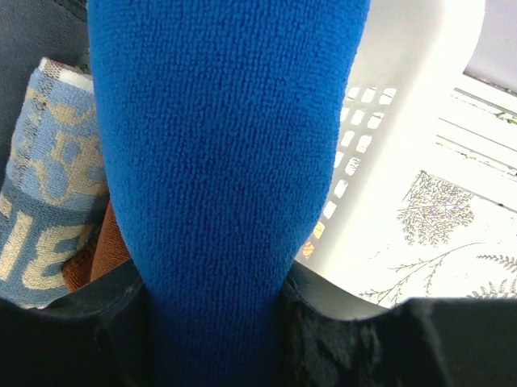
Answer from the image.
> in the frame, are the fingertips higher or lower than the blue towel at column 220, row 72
lower
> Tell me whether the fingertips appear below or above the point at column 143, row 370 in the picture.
above
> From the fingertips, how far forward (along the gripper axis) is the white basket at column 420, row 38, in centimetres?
5.1 centimetres
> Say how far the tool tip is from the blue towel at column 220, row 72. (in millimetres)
90 millimetres
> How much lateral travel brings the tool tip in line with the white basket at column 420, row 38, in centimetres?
7.9 centimetres right
